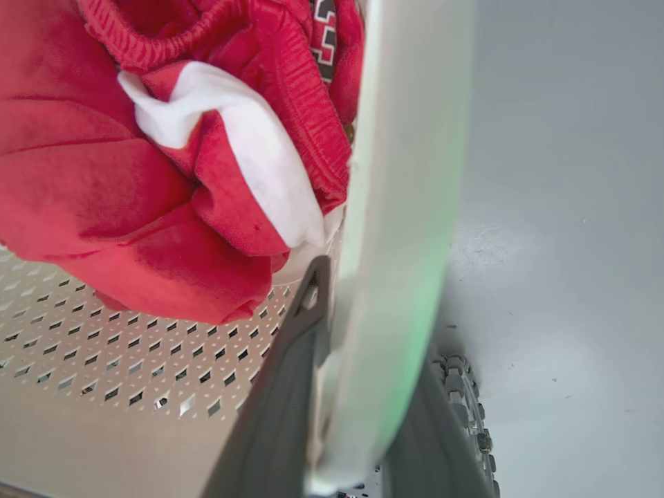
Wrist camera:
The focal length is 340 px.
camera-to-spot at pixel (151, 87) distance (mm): 134
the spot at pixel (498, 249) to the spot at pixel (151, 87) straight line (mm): 355
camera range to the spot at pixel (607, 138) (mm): 295
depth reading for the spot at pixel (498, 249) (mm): 372
